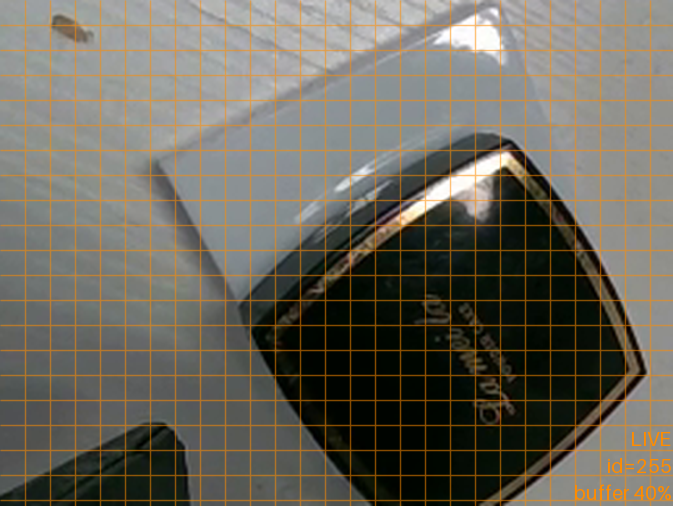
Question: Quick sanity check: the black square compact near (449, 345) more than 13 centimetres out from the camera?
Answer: Yes.

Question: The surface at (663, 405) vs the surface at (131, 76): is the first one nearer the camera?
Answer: No.

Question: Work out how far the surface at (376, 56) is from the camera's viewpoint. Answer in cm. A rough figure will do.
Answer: The surface at (376, 56) sits about 22 centimetres away.

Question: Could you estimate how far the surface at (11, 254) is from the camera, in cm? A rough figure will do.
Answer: Roughly 21 centimetres.

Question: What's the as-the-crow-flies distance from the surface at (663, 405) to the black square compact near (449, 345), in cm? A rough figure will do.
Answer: Around 8 centimetres.

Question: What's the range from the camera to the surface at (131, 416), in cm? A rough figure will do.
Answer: I'd say 22 centimetres.

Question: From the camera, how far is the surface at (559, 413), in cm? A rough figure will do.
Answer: The surface at (559, 413) sits about 21 centimetres away.

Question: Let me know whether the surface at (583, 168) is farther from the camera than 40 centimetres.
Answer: No.

